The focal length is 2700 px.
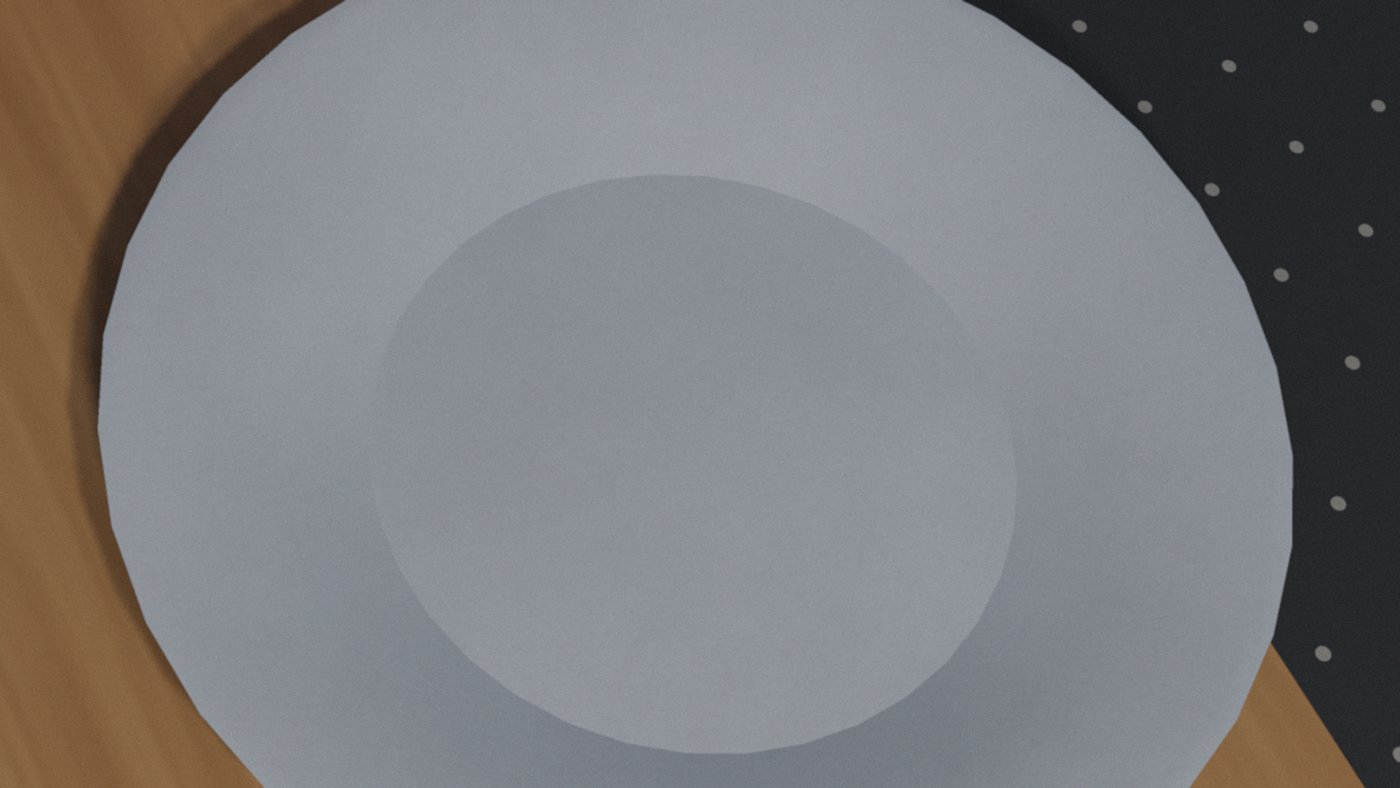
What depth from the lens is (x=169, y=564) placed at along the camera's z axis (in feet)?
1.148

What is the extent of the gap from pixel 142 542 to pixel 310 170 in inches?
2.60

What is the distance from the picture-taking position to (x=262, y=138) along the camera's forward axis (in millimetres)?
386

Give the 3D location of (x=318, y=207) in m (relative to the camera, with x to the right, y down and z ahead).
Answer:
(-0.055, -0.027, 0.387)

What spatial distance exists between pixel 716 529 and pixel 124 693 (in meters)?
0.084

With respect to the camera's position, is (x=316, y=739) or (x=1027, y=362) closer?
(x=316, y=739)

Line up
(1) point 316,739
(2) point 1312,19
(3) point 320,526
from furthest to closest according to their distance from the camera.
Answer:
(2) point 1312,19
(3) point 320,526
(1) point 316,739

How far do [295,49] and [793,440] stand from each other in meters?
0.092

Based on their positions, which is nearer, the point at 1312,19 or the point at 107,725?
the point at 107,725

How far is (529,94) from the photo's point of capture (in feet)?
1.325

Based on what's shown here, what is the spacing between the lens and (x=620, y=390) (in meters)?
0.389

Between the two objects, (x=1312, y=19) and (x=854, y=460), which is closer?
(x=854, y=460)

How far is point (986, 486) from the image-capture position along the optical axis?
390mm

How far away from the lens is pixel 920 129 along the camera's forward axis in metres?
0.410

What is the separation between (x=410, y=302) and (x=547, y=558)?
45 millimetres

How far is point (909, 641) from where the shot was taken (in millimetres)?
376

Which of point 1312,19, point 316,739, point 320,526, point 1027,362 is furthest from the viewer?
point 1312,19

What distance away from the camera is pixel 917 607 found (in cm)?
37.9

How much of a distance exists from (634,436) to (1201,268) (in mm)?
88

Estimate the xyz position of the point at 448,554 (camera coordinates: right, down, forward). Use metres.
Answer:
(-0.035, 0.022, 0.372)

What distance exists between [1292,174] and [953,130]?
0.199 feet

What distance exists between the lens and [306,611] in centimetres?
35.6

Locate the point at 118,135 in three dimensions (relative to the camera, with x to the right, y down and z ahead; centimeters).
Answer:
(-8.7, -3.8, 40.2)
